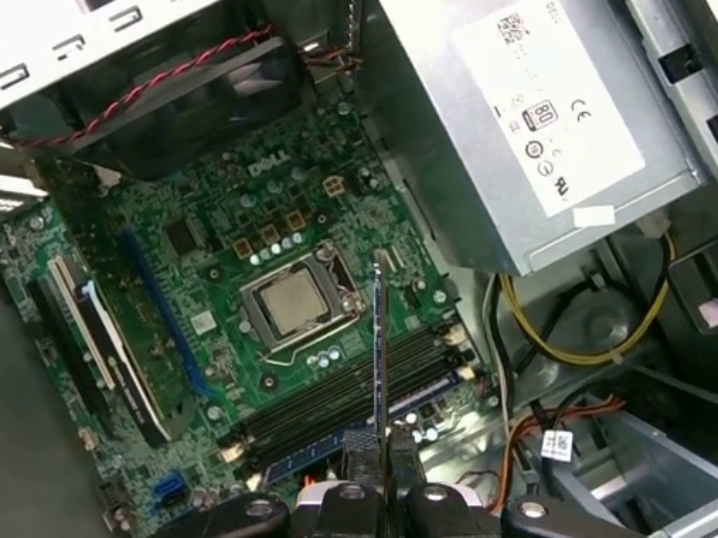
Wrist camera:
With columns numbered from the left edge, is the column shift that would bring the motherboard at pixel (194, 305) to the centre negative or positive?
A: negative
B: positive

B

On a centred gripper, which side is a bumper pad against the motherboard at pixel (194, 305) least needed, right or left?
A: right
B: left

A

